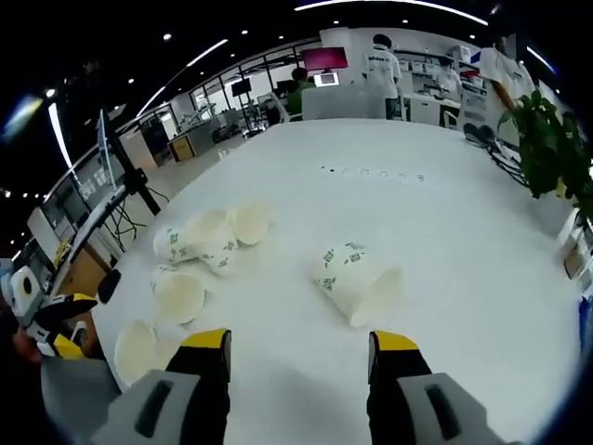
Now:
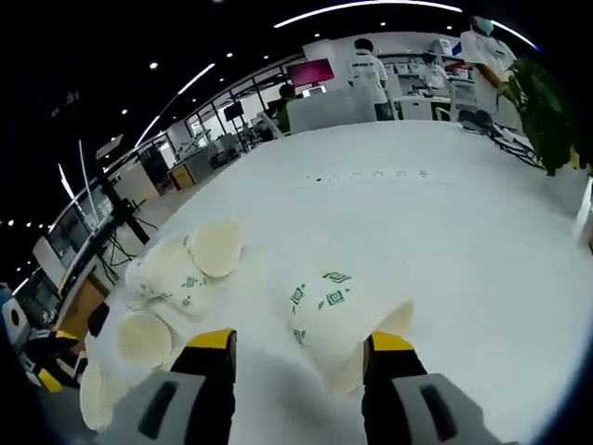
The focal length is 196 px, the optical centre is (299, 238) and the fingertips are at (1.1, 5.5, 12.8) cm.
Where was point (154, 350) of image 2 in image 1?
[188, 307]
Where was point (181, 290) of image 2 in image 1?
[222, 252]
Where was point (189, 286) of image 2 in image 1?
[228, 249]
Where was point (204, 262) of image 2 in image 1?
[241, 231]
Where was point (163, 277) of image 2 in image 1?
[208, 239]
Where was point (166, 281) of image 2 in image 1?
[211, 244]
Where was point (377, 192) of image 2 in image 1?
[383, 189]
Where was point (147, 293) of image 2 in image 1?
[176, 257]
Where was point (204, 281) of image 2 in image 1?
[238, 246]
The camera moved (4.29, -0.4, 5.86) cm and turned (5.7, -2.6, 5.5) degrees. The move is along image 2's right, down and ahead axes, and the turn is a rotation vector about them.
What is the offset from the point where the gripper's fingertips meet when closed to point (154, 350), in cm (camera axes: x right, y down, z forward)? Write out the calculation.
Match in image 1: (188, 307)
Lens distortion: too large to triangulate
Depth ≈ 15.4 cm
Right of the camera ≈ -17.0 cm
Down from the camera ≈ 13.2 cm
Offset = (right, down, depth) - fingertips = (-17.0, 13.2, 15.4) - (1.1, 5.5, 12.8) = (-18.1, 7.7, 2.6) cm
Is that point where the fingertips would close? no
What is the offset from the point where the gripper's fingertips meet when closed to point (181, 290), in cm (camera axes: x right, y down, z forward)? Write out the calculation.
Match in image 1: (222, 252)
Lens distortion: too large to triangulate
Depth ≈ 18.0 cm
Right of the camera ≈ -12.8 cm
Down from the camera ≈ 5.6 cm
Offset = (right, down, depth) - fingertips = (-12.8, 5.6, 18.0) - (1.1, 5.5, 12.8) = (-13.9, 0.1, 5.2) cm
Is that point where the fingertips would close? no
